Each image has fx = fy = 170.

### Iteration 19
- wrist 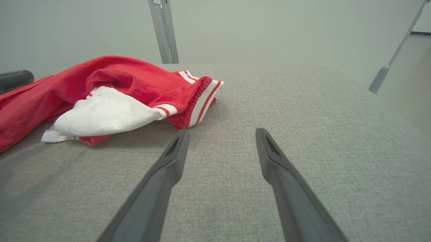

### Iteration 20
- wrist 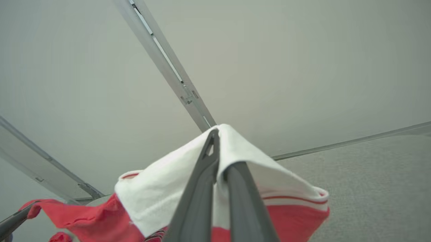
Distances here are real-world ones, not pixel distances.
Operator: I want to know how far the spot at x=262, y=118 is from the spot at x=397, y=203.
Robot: ~43.9 cm.
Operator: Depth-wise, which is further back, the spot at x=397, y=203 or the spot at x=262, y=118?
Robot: The spot at x=262, y=118.
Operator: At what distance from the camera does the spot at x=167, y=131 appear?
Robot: ~68.4 cm.
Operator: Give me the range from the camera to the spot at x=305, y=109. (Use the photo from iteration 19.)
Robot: ~25.7 cm.
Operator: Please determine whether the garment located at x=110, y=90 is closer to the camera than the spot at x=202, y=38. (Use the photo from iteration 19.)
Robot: Yep.
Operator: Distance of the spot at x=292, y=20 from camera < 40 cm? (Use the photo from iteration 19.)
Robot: Nope.
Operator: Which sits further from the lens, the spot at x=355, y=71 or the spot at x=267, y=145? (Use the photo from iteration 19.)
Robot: The spot at x=355, y=71.
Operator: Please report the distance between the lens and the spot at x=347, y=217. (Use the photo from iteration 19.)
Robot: ~14.3 cm.
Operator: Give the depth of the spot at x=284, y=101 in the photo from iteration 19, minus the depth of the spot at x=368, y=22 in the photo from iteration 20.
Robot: -14.3 cm.
